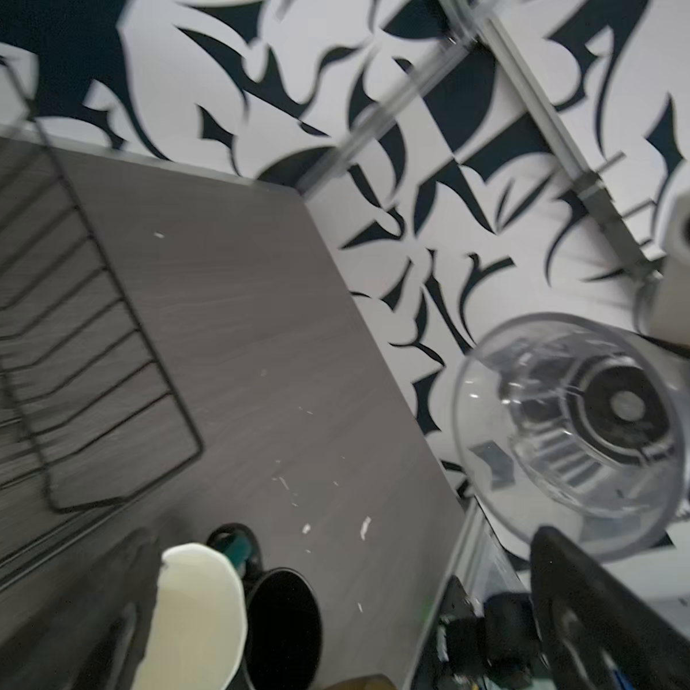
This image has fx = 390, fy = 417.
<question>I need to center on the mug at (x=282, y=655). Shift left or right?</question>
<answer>left</answer>
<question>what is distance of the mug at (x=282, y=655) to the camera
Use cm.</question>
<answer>31.1 cm</answer>
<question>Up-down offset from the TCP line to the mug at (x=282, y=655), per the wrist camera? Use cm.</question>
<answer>26.9 cm down</answer>
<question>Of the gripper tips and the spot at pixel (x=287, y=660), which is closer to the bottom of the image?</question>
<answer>the spot at pixel (x=287, y=660)</answer>
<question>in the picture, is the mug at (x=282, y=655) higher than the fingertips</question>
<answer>no</answer>
